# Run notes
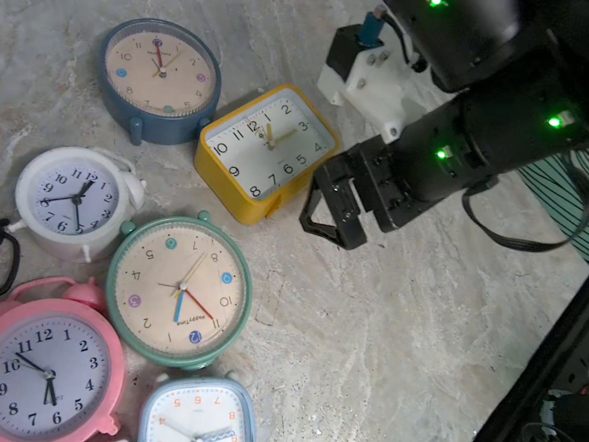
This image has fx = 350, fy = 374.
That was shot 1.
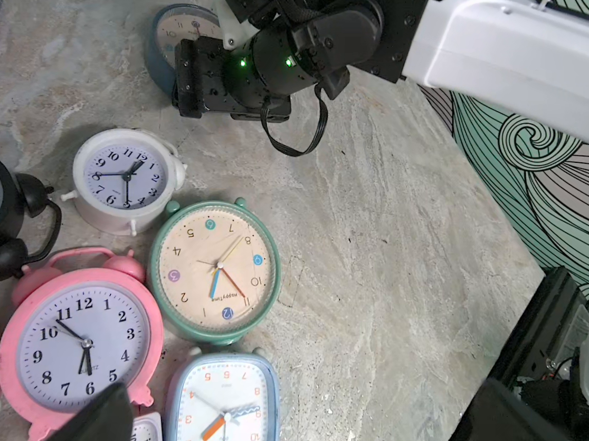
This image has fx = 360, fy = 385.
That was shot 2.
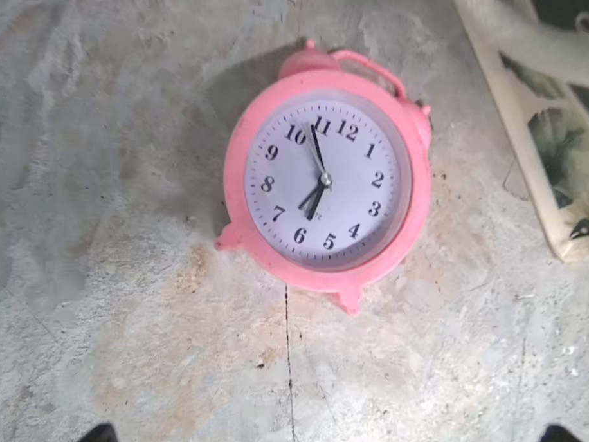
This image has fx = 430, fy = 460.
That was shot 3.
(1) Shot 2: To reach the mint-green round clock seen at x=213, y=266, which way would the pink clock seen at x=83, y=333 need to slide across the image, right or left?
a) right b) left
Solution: a)
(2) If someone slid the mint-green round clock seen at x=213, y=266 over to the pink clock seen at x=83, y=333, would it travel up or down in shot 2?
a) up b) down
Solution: b)
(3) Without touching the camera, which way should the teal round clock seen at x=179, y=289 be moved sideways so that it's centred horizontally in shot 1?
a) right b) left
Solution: a)
